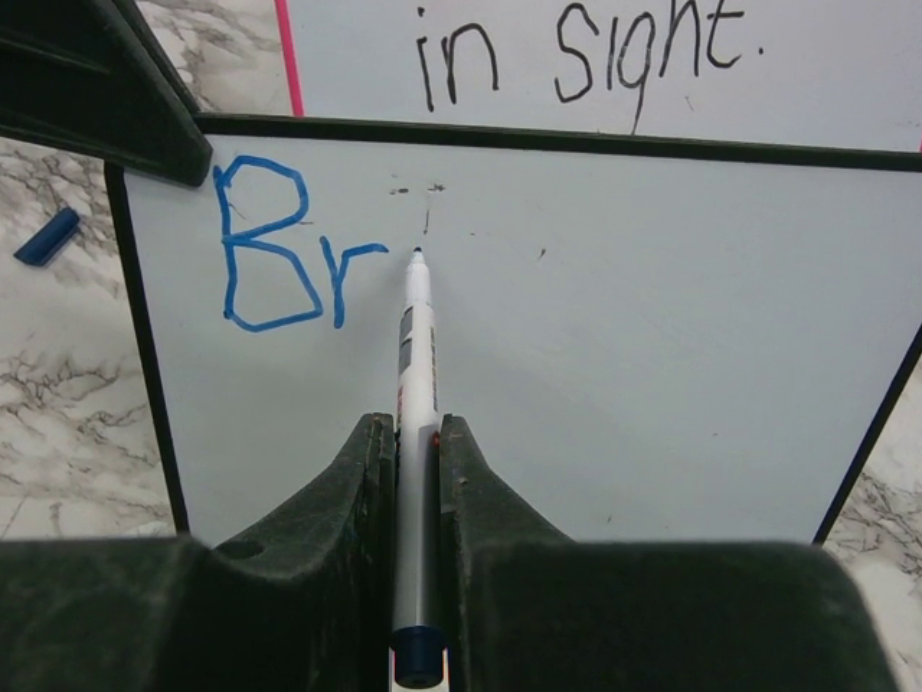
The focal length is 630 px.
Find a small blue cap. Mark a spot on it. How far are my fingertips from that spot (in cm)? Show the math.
Where the fingertips would meet: at (420, 430), depth: about 14.9 cm
Small blue cap: at (42, 245), depth: about 36.2 cm
Forward = object depth - fingertip depth = 36.2 - 14.9 = 21.3 cm
Right of the fingertips: about -22.9 cm
Down from the fingertips: about -8.0 cm
Total distance = sqrt(forward^2 + right^2 + down^2) = sqrt(21.3^2 + (-22.9)^2 + (-8.0)^2) = 32.3 cm
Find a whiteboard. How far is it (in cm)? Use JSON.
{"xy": [692, 291], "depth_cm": 22.5}
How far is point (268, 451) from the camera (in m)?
0.252
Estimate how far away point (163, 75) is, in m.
0.176
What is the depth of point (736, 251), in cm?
21.8
